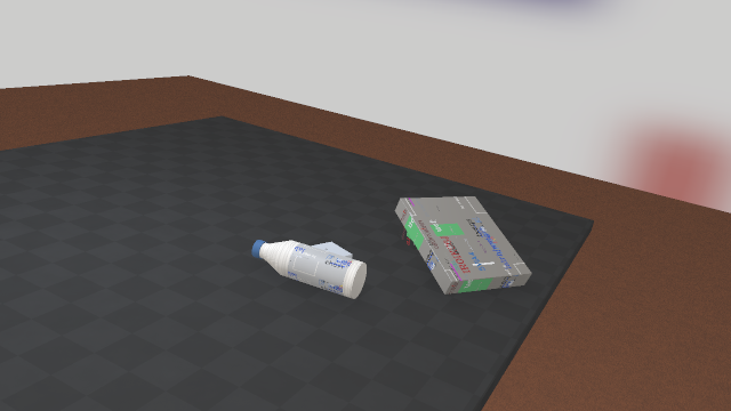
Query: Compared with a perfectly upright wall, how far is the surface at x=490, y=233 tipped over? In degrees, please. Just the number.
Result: 70
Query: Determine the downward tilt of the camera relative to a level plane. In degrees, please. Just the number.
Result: 19
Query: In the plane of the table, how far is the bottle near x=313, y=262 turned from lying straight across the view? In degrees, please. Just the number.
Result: 22
